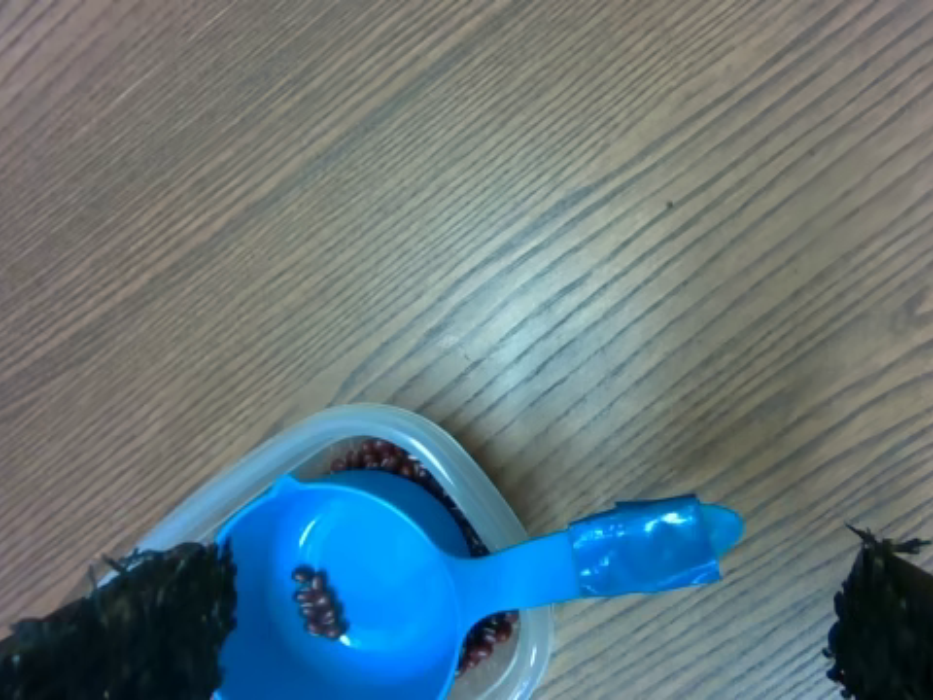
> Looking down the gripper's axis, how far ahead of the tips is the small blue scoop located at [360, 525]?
11.4 centimetres.
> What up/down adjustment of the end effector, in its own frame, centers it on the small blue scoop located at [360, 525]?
8.7 centimetres down.
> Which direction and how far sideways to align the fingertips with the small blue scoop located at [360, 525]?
6.9 centimetres left.
